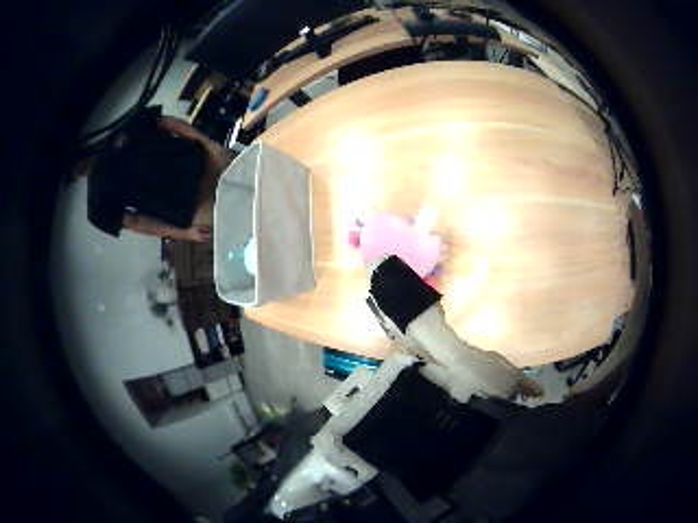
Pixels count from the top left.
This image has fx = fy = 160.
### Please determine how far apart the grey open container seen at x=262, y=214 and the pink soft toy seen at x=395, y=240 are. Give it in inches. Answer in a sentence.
The straight-line distance between the grey open container seen at x=262, y=214 and the pink soft toy seen at x=395, y=240 is 9.2 in.

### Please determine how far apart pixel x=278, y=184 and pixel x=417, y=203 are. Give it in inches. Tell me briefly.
The straight-line distance between pixel x=278, y=184 and pixel x=417, y=203 is 10.9 in.

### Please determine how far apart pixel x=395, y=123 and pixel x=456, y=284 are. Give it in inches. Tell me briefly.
The straight-line distance between pixel x=395, y=123 and pixel x=456, y=284 is 13.9 in.

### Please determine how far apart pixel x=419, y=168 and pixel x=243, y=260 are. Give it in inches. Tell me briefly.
The straight-line distance between pixel x=419, y=168 and pixel x=243, y=260 is 20.0 in.

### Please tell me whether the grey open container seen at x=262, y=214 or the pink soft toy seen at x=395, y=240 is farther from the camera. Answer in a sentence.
Comparing how far the grey open container seen at x=262, y=214 and the pink soft toy seen at x=395, y=240 are from the camera, the farther is the grey open container.

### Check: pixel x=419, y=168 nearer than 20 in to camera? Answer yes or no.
yes

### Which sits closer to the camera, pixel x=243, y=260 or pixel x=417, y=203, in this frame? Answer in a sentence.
Of pixel x=417, y=203 and pixel x=243, y=260, the one nearer the lens is pixel x=417, y=203.

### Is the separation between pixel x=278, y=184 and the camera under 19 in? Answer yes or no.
yes

